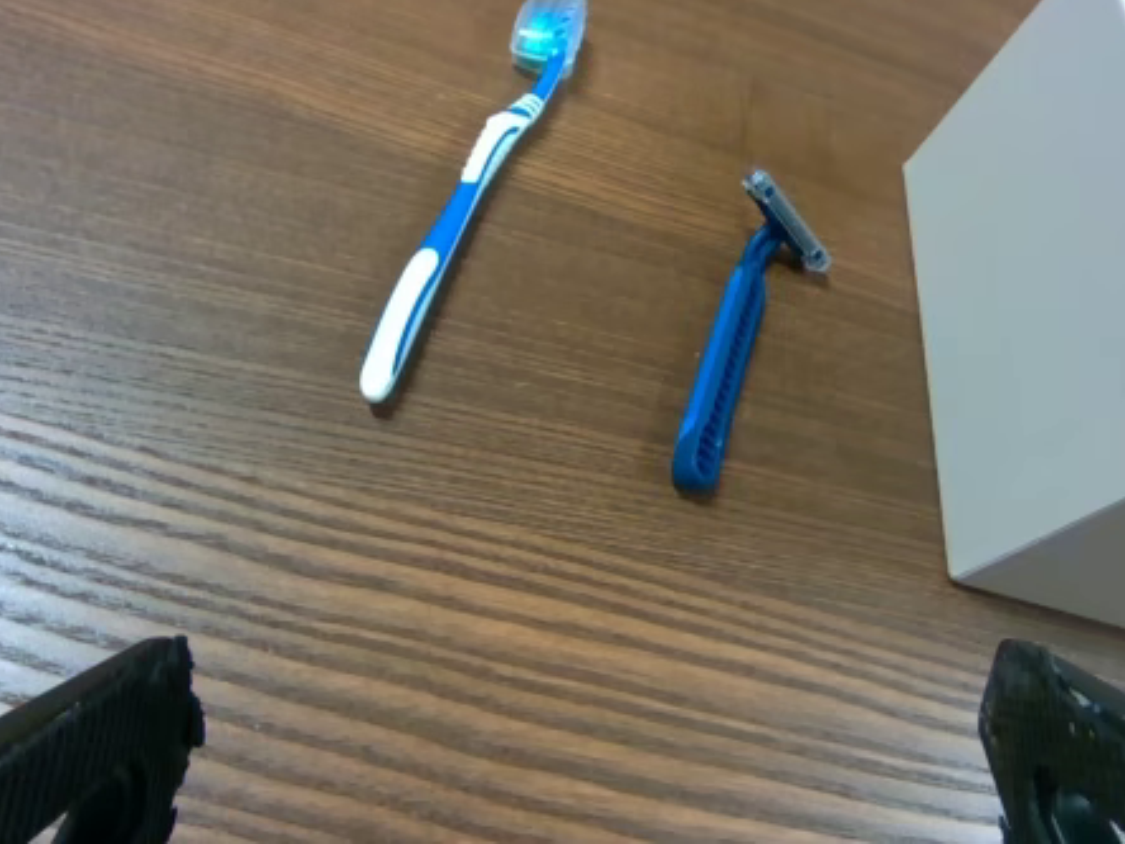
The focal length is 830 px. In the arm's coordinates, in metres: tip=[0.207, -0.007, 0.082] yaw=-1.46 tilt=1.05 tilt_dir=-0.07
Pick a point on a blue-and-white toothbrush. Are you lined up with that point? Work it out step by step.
Blue-and-white toothbrush: pixel (551, 21)
Where the gripper would land if lowered straight down: (449, 783)
Error right in the image ≈ 0.009 m
Error up in the image ≈ 0.253 m
Image right, in the arm's axes = (cos(yaw), sin(yaw)) = (cos(-1.46), sin(-1.46)) = (0.111, -0.994)
Image up, in the arm's axes = (-sin(yaw), cos(yaw)) = (0.994, 0.111)
Move = error right × image right + error up × image up = 0.009 × (0.111, -0.994) + 0.253 × (0.994, 0.111) = (0.252, 0.019) m
Target = tip + move = (0.207, -0.007) + (0.252, 0.019) = (0.459, 0.012) m
Length of the move = √(0.252² + 0.019²) = 0.253 m
Lined up (within 0.02 m)? 0.253 ≥ 0.02, so no
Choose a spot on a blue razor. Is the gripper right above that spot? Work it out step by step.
Blue razor: pixel (708, 416)
Where the gripper would land if lowered straight down: (449, 783)
Error right in the image ≈ 0.062 m
Error up in the image ≈ 0.095 m
Image right, in the arm's axes = (cos(yaw), sin(yaw)) = (cos(-1.46), sin(-1.46)) = (0.111, -0.994)
Image up, in the arm's axes = (-sin(yaw), cos(yaw)) = (0.994, 0.111)
Move = error right × image right + error up × image up = 0.062 × (0.111, -0.994) + 0.095 × (0.994, 0.111) = (0.101, -0.051) m
Target = tip + move = (0.207, -0.007) + (0.101, -0.051) = (0.308, -0.058) m
Length of the move = √(0.101² + (-0.051)²) = 0.113 m
Lined up (within 0.02 m)? 0.113 ≥ 0.02, so no
